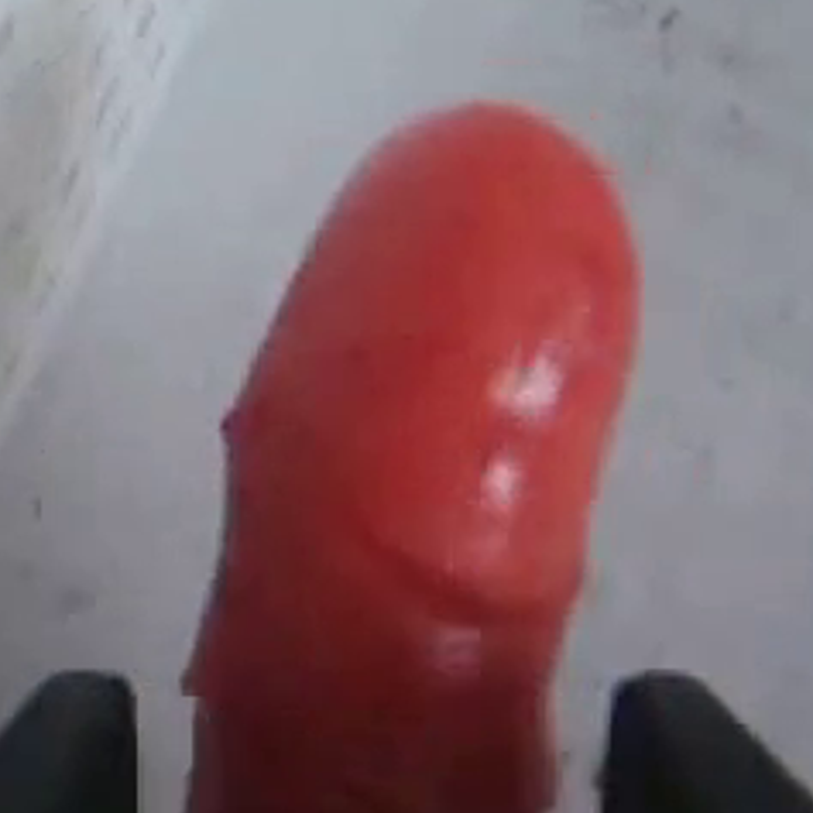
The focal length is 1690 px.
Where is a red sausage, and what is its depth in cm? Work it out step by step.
Pixel: (423, 464)
Opposite edges: (197, 642), (555, 682)
Span in pixels = √((555 - 197)² + (682 - 642)²) = 360 px
True span ≈ 2.3 cm
Distance = focal length · true span / span in pixels = 1690 · 2.3 / 360 = 10.8 cm
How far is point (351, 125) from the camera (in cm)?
18.4
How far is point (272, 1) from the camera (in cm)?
18.7
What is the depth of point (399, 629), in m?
0.099
